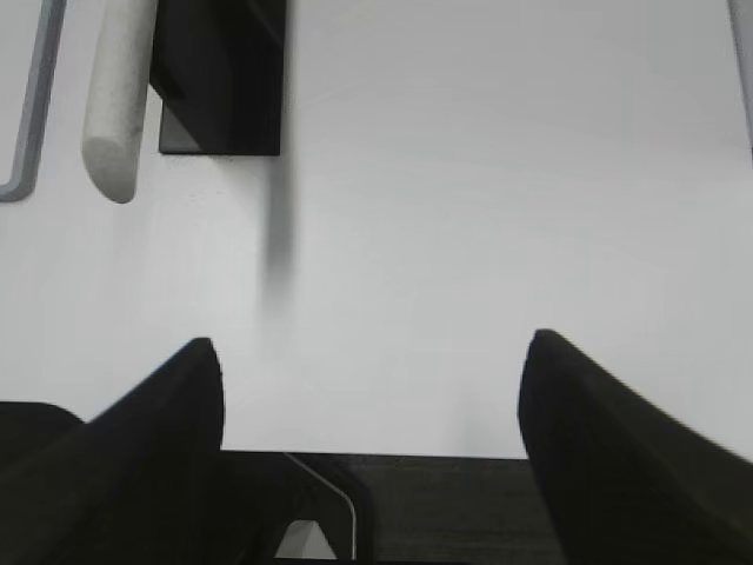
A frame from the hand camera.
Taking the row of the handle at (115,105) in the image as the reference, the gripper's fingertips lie below it.
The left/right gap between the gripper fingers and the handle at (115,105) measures 10 cm left.
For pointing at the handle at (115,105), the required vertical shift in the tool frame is up.
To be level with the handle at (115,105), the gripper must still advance 14 cm.
